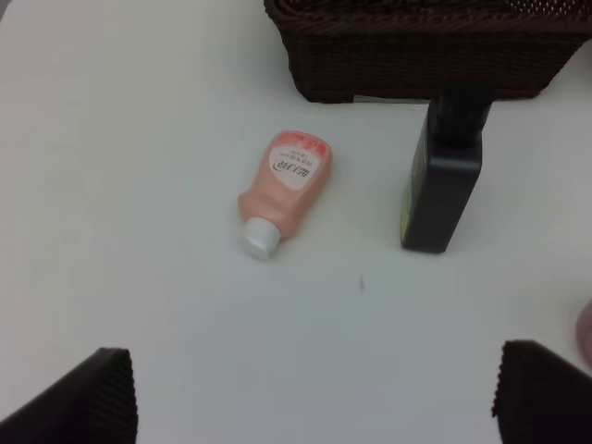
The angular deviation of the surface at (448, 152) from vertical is 76 degrees.
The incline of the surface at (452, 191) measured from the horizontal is 87 degrees.
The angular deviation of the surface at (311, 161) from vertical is 80 degrees.
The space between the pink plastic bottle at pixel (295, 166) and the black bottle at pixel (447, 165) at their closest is 2.5 in.
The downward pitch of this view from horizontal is 55 degrees.
